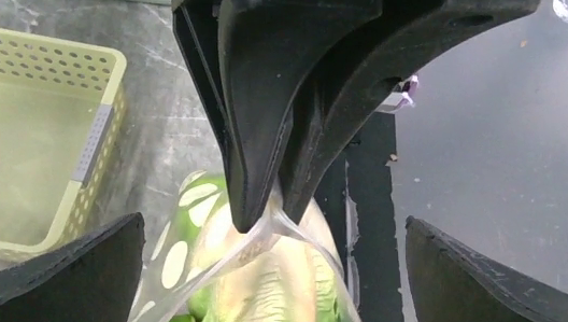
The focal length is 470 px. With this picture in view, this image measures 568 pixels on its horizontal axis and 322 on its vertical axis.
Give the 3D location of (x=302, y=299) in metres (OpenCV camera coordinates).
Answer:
(0.010, 0.070, 0.234)

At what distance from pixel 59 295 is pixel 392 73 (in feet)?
0.281

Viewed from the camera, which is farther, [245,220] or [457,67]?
[457,67]

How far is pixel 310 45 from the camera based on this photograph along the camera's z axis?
0.086m

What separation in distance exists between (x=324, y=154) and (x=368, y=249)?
0.365 meters

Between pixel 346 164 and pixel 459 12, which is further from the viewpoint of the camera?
pixel 346 164

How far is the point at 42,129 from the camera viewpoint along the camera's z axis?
499mm

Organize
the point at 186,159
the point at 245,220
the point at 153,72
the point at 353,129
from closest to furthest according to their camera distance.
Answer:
1. the point at 353,129
2. the point at 245,220
3. the point at 186,159
4. the point at 153,72

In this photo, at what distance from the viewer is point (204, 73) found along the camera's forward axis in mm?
152

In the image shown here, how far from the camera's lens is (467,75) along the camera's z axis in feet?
2.022

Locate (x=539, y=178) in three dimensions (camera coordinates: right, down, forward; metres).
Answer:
(0.309, 0.021, 0.552)

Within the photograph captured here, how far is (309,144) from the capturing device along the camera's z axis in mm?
128

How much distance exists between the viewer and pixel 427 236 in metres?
0.123

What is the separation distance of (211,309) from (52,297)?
15.7 cm

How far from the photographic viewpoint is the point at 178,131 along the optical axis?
1.711ft

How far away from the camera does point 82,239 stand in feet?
0.386

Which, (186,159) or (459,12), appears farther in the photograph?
(186,159)

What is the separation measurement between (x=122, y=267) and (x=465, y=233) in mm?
447

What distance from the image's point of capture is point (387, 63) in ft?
0.326

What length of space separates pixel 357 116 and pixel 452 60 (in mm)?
560

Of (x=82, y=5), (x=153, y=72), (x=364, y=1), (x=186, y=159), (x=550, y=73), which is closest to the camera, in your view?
(x=364, y=1)

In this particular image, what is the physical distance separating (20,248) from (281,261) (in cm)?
24.0

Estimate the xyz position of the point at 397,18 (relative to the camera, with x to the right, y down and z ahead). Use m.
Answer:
(0.020, -0.025, 0.083)
